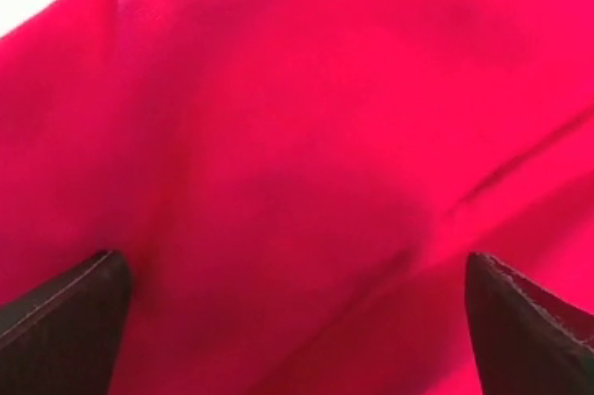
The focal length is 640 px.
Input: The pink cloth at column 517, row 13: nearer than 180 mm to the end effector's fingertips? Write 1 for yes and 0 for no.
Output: 1
